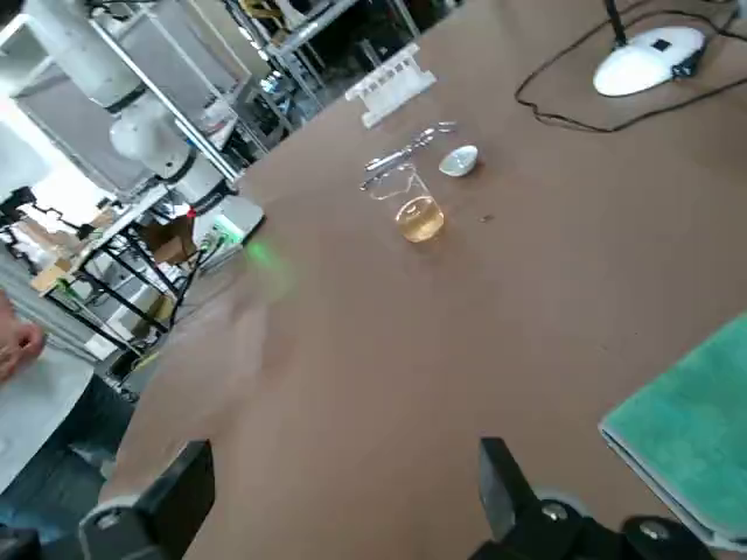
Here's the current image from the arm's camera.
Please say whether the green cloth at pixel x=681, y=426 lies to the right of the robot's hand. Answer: yes
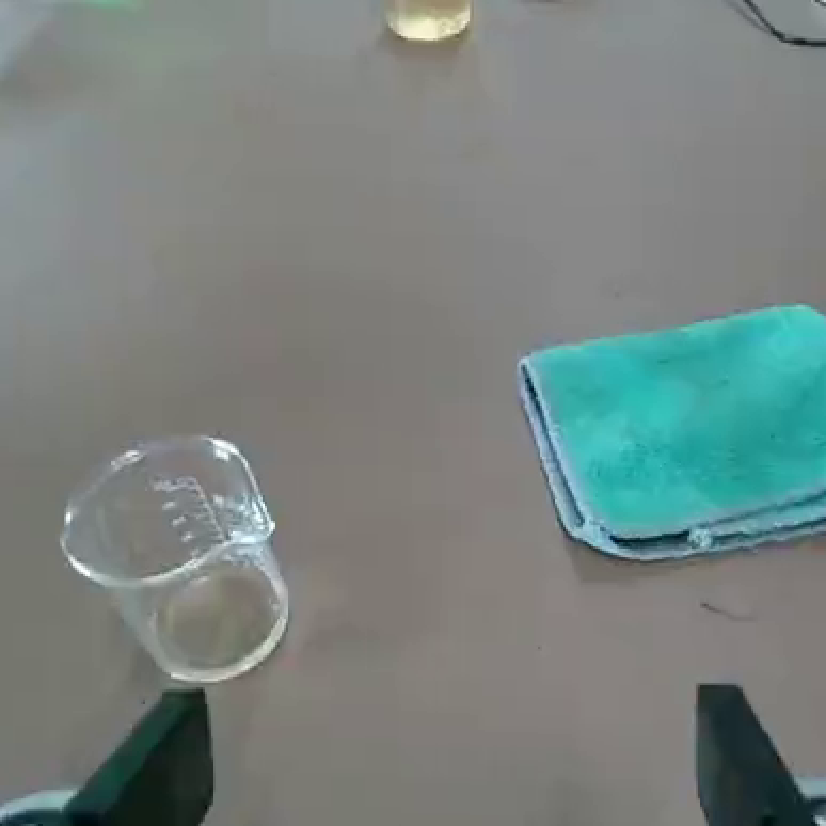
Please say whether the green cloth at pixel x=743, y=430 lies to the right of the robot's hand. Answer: yes
